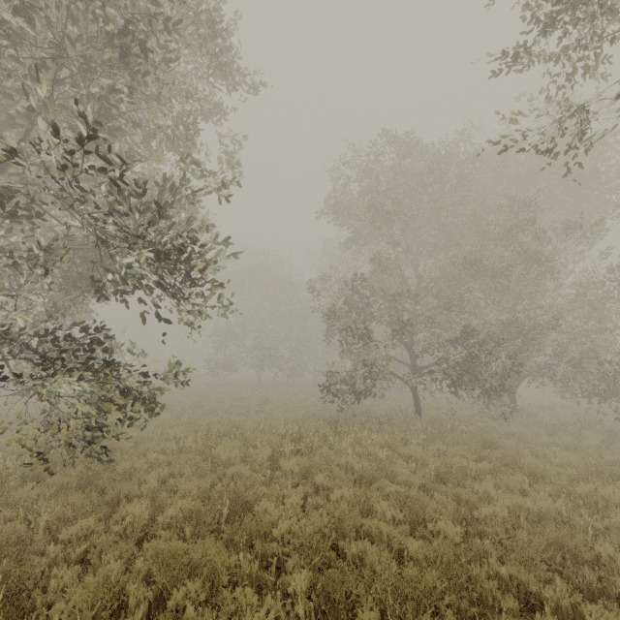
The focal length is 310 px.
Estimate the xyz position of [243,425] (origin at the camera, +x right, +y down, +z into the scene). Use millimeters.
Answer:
(-2888, 5038, 13492)

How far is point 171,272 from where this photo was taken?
518 centimetres

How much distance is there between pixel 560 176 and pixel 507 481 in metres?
15.2

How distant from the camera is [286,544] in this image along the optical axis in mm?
4820

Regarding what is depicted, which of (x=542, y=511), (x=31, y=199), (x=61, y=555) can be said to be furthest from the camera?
(x=542, y=511)

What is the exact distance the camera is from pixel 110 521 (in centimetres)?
552

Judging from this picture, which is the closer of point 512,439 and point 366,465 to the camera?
point 366,465

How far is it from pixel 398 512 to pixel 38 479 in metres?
8.28

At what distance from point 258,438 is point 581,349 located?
19.1 m

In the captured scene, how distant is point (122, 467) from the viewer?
288 inches

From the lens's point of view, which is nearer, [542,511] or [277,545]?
[277,545]

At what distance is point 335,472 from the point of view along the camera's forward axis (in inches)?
285

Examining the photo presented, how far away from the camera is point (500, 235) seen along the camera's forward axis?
41.4ft

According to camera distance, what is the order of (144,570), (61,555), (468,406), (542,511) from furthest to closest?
1. (468,406)
2. (542,511)
3. (61,555)
4. (144,570)

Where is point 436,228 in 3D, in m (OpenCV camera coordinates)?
(6.71, -4.34, 16.45)

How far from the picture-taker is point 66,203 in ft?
18.7

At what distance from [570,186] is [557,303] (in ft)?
18.8

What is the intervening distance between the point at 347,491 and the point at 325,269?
1255 inches

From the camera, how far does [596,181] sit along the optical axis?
15.3m

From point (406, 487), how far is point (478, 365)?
6.76m

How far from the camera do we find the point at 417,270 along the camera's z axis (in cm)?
1689

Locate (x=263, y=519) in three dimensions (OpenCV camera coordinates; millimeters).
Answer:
(-734, 3346, 4945)
